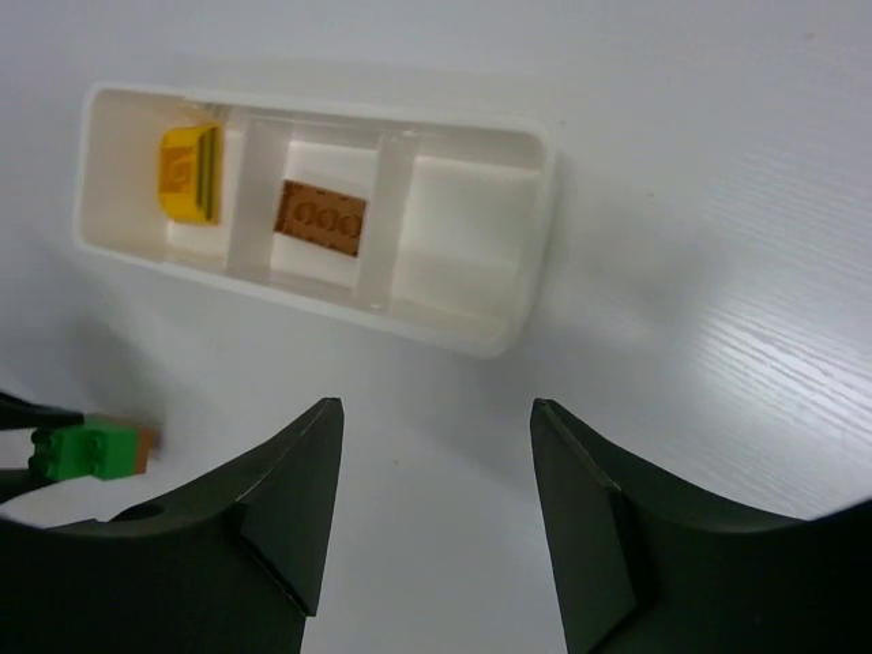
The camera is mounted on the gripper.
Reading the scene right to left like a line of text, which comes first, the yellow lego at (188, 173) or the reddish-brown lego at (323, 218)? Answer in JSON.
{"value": "the reddish-brown lego"}
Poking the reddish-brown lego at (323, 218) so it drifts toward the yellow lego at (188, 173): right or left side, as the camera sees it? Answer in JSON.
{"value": "right"}
